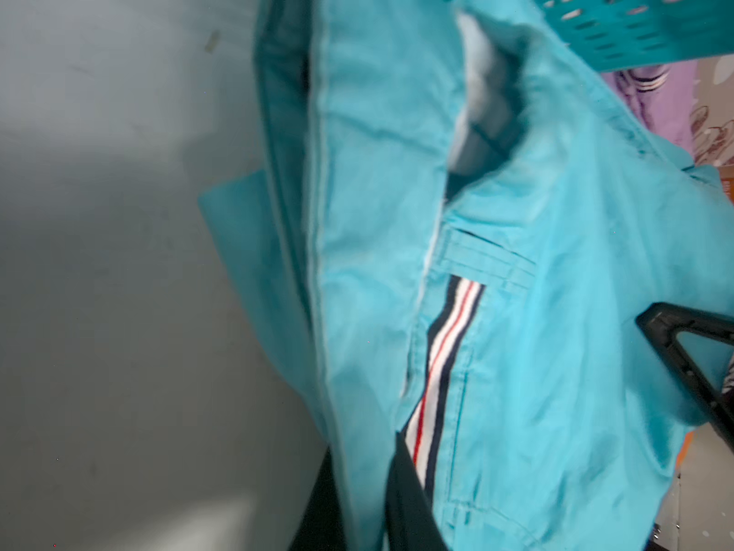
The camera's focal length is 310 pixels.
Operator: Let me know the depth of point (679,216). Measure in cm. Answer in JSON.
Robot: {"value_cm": 16.2}
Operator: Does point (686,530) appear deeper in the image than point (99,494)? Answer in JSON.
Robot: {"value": true}
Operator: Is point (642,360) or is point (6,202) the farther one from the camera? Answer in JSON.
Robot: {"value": "point (642,360)"}
